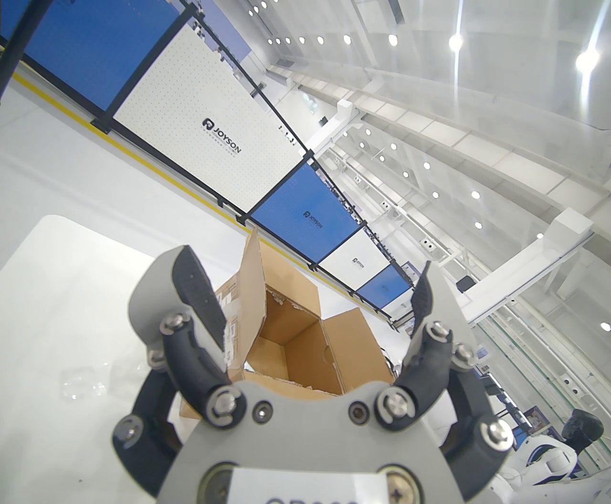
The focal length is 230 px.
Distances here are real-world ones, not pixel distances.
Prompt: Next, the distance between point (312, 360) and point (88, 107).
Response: about 2.56 metres

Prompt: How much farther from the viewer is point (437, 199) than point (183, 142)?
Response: about 5.99 metres

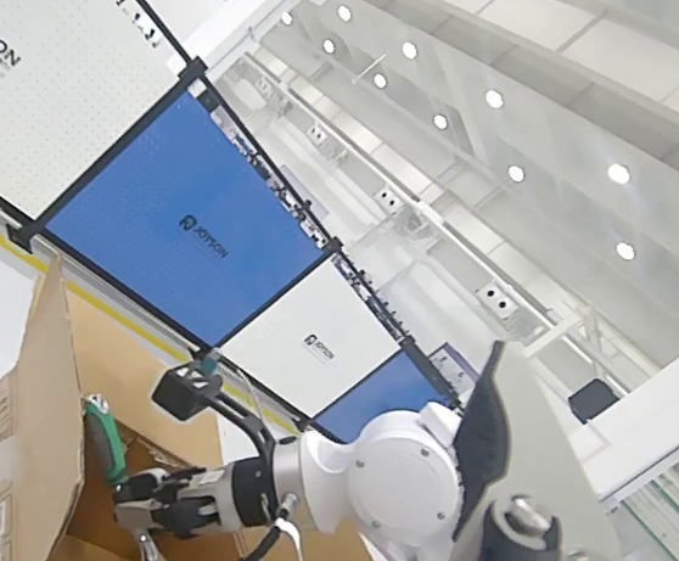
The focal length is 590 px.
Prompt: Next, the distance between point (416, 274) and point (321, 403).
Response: about 4.36 metres

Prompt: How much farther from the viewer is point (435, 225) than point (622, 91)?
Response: about 1.94 metres

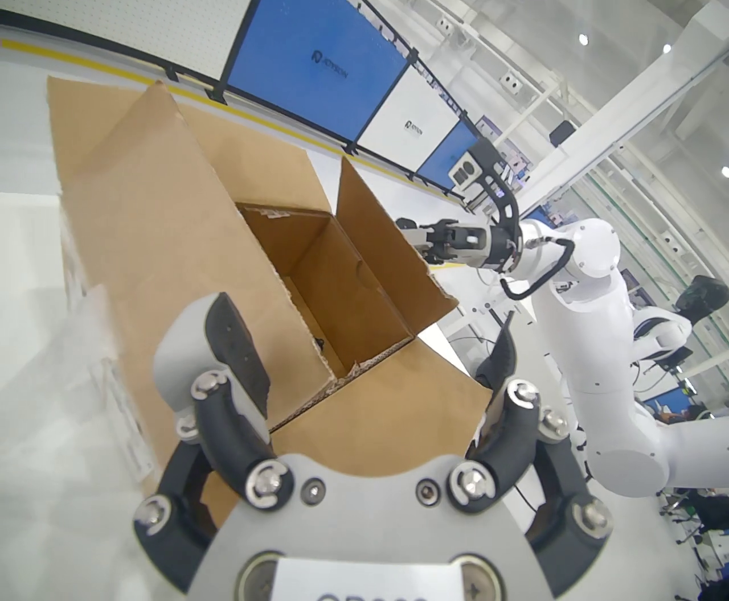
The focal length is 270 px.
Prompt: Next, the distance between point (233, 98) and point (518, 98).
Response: about 6.27 metres

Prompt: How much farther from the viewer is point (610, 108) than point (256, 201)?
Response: about 4.36 metres

